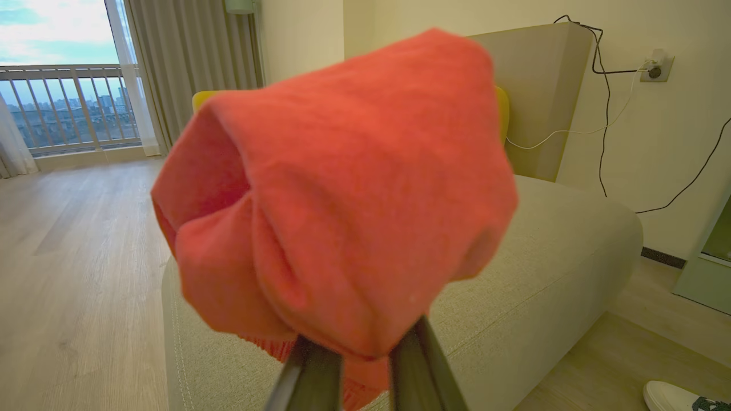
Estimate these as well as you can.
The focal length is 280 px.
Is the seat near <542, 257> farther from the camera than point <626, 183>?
No

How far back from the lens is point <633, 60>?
104.3 centimeters

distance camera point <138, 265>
112.0 centimeters

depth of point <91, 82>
283.0 centimeters

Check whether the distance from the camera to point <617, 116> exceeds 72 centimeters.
Yes

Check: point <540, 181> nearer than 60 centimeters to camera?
No

